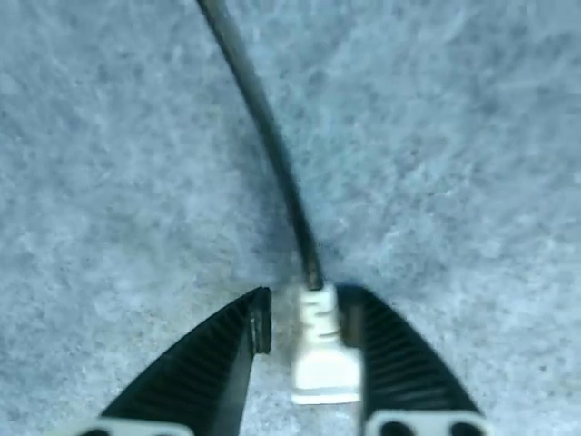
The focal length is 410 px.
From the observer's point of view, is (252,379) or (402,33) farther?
(252,379)

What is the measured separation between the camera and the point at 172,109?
9.7cm

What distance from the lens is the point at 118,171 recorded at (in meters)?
0.104

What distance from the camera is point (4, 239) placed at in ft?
0.381

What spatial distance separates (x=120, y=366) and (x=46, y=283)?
3.7cm

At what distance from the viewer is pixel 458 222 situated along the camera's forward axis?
4.08 inches

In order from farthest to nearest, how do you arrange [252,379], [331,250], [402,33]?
1. [252,379]
2. [331,250]
3. [402,33]

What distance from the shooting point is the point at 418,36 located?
0.086m

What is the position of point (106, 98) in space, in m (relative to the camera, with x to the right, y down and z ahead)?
(-0.045, -0.028, 0.096)

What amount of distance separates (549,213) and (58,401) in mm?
169

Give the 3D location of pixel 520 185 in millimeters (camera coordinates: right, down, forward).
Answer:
(53, -8, 98)

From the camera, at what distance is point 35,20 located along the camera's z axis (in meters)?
0.089

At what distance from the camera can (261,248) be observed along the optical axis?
0.367ft

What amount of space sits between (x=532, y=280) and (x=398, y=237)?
3.8cm

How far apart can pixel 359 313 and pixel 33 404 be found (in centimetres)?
13.0

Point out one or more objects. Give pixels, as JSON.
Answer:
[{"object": "white plug", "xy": [320, 357]}]

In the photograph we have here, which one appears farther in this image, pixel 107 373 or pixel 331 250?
pixel 107 373

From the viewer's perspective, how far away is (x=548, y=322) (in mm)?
115
